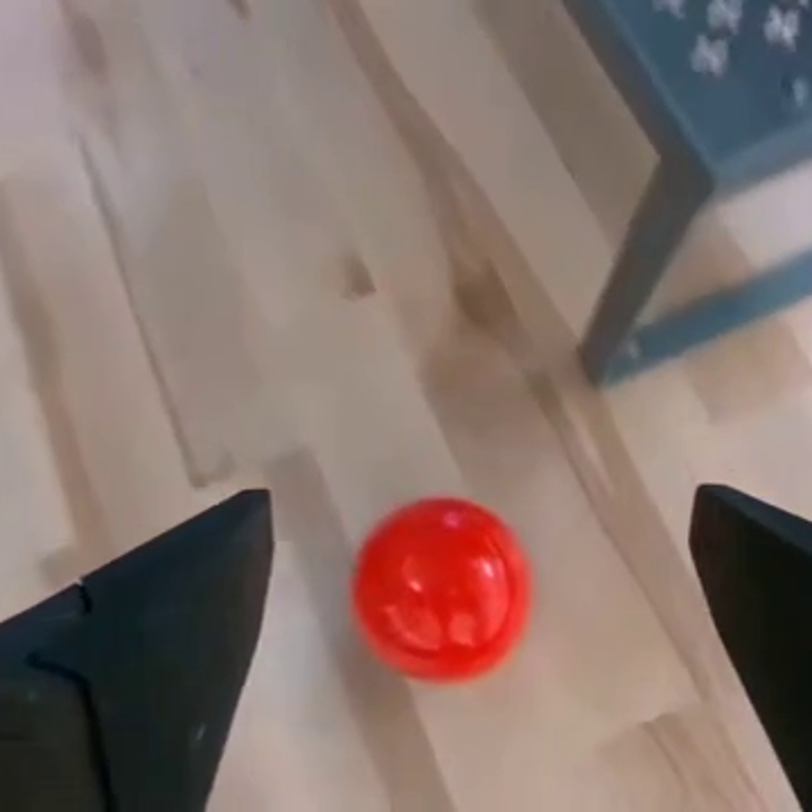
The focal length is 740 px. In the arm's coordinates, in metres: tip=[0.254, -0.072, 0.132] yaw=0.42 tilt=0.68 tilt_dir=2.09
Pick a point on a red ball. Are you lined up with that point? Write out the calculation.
Red ball: pixel (443, 578)
Where the gripper would land if lowered straight down: (496, 583)
Gap right in the image ≈ -0.015 m
Gap up in the image ≈ 0.001 m
Image right, in the arm's axes = (cos(yaw), sin(yaw)) = (cos(0.42), sin(0.42)) = (0.913, 0.408)
Image up, in the arm's axes = (-sin(yaw), cos(yaw)) = (-0.408, 0.913)
Move = gap right × image right + gap up × image up = -0.015 × (0.913, 0.408) + 0.001 × (-0.408, 0.913) = (-0.014, -0.005) m
New position = tip + move = (0.254, -0.072) + (-0.014, -0.005) = (0.240, -0.077) m
Length of the move = √((-0.014)² + (-0.005)²) = 0.015 m
Lined up (within 0.02 m)? 0.015 < 0.02, so yes
